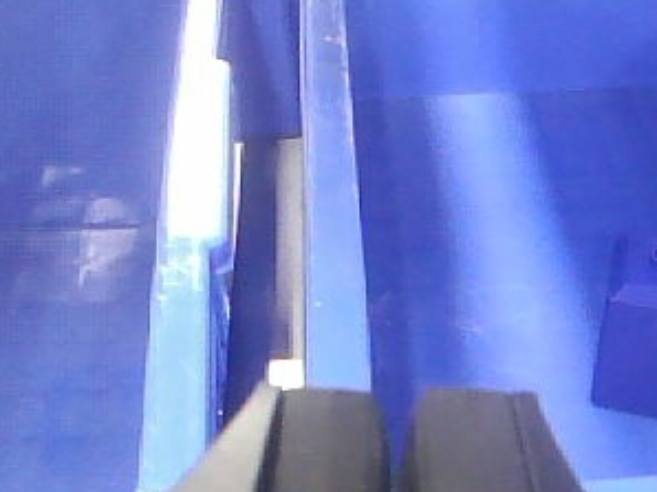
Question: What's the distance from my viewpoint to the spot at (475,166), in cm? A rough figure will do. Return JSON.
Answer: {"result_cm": 66}

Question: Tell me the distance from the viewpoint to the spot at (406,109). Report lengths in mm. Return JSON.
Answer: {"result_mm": 707}

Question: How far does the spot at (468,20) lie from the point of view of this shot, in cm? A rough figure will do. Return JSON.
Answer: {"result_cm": 68}

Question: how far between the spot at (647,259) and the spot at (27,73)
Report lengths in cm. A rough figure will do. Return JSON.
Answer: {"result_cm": 32}

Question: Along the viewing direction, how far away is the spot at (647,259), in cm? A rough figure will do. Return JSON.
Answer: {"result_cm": 47}

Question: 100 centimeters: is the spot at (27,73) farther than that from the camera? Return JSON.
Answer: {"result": false}

